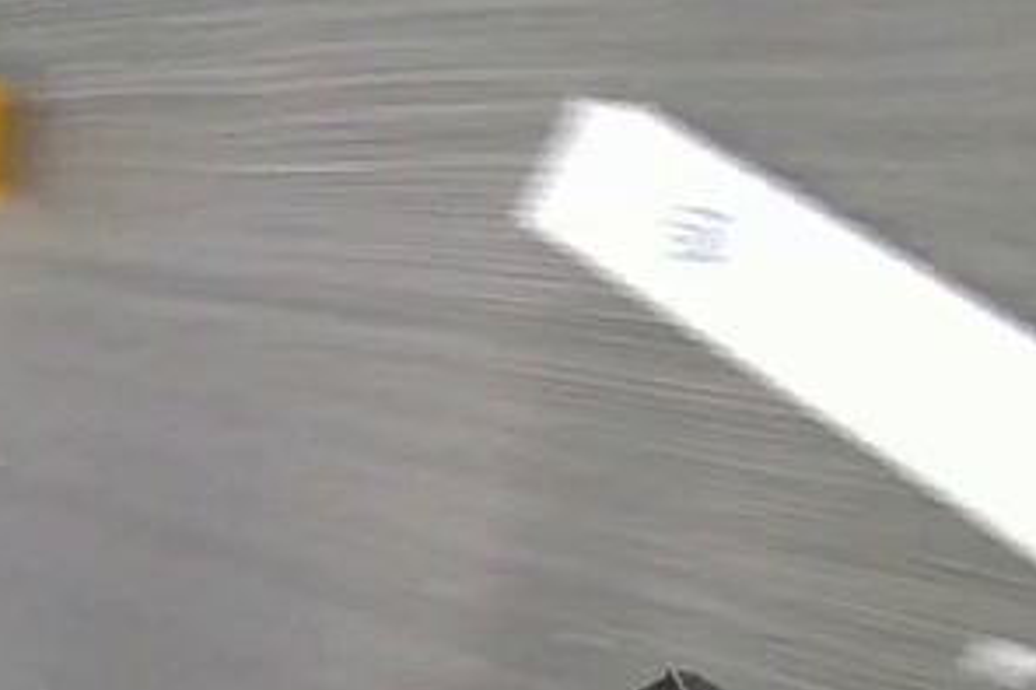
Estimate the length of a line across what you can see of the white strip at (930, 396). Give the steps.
Physical span ≈ 3.0 cm
Opposite edges: (892, 463), (983, 305)
Span in the image = √((983 - 892)² + (463 - 305)²) = 182 px
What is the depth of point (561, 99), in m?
0.318
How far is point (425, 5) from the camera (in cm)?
35.0
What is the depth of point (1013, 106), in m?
0.249
